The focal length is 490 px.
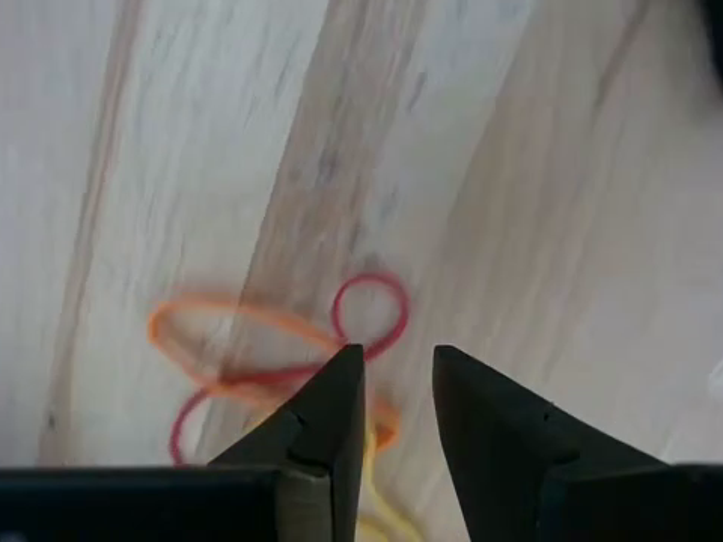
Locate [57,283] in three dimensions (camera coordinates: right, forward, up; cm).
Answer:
(-8.5, 13.5, -0.4)

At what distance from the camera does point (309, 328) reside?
13.9cm

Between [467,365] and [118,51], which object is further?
[118,51]

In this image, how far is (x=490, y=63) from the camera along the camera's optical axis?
0.390 feet

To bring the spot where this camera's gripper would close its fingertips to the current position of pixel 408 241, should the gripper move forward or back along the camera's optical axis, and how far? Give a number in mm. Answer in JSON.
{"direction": "forward", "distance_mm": 22}

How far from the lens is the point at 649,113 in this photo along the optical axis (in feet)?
0.401

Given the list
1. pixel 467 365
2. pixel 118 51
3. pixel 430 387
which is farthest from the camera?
pixel 430 387

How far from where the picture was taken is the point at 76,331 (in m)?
0.140

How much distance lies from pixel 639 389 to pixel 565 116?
84 mm

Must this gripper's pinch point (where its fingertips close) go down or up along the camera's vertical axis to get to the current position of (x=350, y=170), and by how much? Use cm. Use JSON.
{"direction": "up", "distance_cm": 4.6}

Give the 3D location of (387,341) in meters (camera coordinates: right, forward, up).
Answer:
(0.007, 0.140, -0.020)

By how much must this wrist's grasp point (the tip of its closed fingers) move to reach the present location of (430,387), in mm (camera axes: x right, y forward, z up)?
(12, 36, -15)

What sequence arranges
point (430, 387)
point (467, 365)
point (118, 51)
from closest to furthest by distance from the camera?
point (467, 365) → point (118, 51) → point (430, 387)

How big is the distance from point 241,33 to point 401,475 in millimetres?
134

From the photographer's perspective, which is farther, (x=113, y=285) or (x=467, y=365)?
(x=113, y=285)

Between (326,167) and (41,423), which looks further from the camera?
(41,423)

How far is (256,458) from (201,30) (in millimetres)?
102

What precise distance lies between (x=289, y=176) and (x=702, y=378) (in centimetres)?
13.4

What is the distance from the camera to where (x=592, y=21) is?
11.6 cm

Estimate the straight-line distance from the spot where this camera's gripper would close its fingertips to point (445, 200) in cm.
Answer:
4.5

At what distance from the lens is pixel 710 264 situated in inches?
5.28

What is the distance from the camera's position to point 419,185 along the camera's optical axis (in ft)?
0.418

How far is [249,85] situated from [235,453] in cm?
9.1

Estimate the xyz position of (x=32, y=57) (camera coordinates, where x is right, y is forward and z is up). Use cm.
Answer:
(-8.1, 11.8, 5.2)

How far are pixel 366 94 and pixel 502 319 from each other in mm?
72

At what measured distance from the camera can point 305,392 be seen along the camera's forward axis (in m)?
0.081

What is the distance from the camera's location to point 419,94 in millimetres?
121
